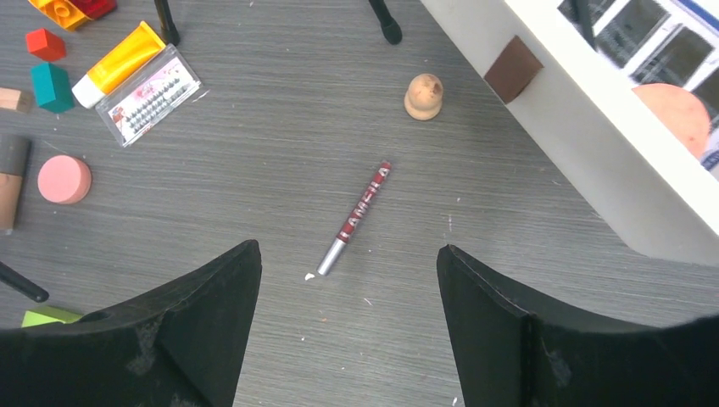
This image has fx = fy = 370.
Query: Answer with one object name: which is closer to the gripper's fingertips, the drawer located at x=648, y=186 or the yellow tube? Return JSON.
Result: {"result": "drawer"}
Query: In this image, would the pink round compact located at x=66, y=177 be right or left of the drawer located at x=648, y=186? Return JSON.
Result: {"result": "left"}
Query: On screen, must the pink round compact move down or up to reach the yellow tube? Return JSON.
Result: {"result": "up"}
